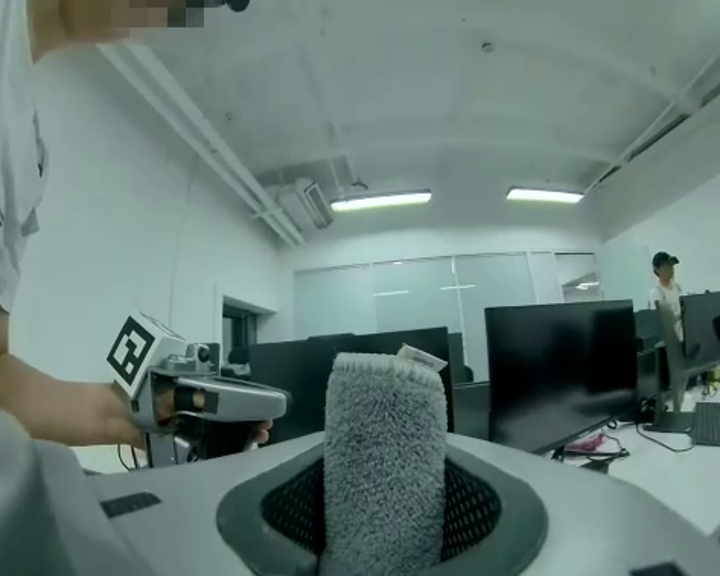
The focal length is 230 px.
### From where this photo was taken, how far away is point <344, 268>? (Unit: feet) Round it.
~11 feet

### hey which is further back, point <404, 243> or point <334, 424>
Point <404, 243>

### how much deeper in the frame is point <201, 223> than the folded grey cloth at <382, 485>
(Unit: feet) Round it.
~7 feet

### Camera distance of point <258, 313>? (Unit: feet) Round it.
~11 feet

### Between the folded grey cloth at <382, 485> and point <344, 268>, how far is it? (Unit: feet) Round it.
~11 feet

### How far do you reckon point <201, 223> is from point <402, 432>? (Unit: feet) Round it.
~9 feet

